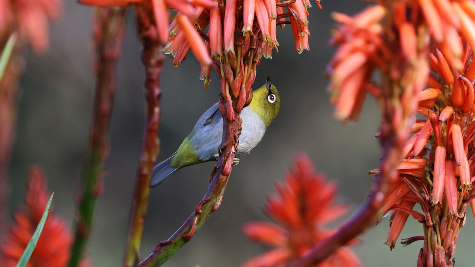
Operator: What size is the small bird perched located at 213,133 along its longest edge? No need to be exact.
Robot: It's 10 cm long.
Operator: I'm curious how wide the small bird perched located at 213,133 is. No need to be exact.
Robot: About 4 cm, judging by the image.
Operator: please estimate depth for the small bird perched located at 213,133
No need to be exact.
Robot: Maybe 49 cm.
